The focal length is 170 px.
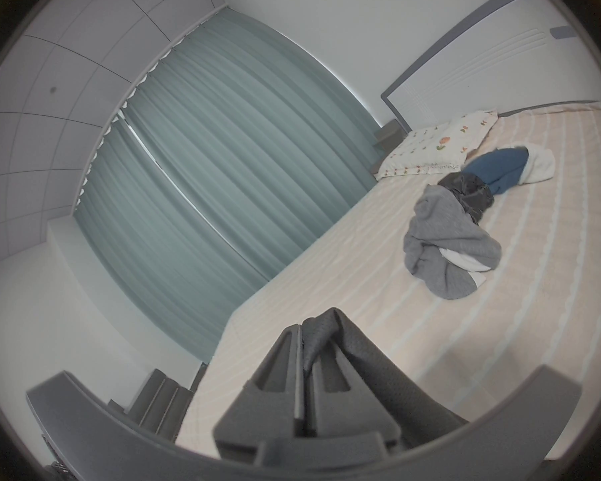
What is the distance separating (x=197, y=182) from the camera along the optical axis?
52.32 inches

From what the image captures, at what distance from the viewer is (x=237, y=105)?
3.871 feet

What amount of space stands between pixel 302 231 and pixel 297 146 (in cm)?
71.9

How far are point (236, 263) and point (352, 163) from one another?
136.4 cm

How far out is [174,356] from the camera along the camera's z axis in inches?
64.12

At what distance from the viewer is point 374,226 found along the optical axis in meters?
0.71

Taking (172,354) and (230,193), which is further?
(172,354)

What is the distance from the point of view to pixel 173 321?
66.81 inches

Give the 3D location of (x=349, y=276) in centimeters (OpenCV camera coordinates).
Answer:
(17.2, 12.4, 58.5)

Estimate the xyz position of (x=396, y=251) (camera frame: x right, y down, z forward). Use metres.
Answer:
(0.295, 0.033, 0.491)

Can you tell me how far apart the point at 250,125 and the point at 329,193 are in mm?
888

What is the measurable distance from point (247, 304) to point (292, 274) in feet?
1.62

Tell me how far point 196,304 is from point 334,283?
5.561 ft

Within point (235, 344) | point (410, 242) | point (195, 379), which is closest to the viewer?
point (410, 242)

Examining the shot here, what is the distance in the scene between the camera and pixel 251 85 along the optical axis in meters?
1.14

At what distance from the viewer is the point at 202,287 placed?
1588mm

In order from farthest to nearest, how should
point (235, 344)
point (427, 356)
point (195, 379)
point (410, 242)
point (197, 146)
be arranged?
point (195, 379)
point (197, 146)
point (235, 344)
point (410, 242)
point (427, 356)

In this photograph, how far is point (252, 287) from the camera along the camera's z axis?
160.8 cm

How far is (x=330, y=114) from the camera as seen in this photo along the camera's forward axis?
4.165 feet

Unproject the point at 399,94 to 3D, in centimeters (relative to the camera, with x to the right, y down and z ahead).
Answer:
(64.3, -94.0, 80.5)

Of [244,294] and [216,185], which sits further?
[244,294]

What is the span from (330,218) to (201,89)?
5.581 ft

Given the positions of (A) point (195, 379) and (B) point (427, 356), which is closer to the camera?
(B) point (427, 356)
